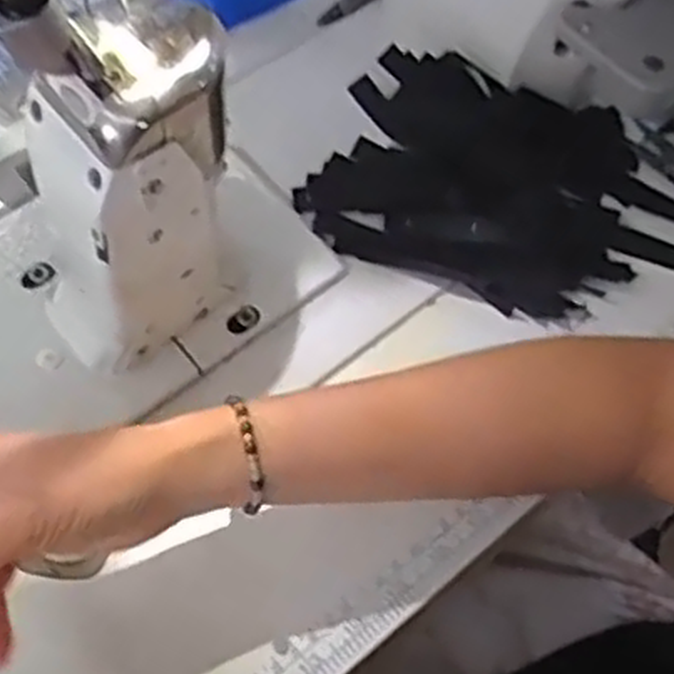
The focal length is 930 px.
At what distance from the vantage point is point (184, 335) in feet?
1.508

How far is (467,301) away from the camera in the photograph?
19.52 inches

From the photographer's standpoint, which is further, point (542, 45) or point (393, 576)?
point (542, 45)

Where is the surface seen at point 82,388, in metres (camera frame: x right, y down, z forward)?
(-0.123, 0.025, 0.446)

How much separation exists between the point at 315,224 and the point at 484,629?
0.272 metres

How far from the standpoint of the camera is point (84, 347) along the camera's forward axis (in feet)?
1.480

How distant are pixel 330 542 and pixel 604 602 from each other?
0.238 m

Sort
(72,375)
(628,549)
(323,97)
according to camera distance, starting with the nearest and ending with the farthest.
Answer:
(72,375), (323,97), (628,549)

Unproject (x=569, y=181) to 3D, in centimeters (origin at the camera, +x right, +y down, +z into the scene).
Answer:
(12.9, -8.6, 52.1)

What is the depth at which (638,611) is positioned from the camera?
58.1cm

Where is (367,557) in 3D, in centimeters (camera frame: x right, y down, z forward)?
(1.4, 10.2, 42.6)

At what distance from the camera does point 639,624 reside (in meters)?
0.574

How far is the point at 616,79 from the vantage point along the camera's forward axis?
1.517 ft

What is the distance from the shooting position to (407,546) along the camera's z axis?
16.93 inches

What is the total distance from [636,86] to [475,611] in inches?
12.63

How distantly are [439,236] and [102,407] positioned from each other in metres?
0.194

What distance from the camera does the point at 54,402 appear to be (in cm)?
44.6

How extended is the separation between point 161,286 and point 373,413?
0.114 m

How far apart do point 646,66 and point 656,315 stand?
0.128 metres

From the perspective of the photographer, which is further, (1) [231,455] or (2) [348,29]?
(2) [348,29]

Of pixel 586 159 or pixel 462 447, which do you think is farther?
pixel 586 159

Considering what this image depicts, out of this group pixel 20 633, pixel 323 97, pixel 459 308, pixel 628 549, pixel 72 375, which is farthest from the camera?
pixel 628 549

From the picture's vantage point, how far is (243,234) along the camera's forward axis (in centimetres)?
48.7
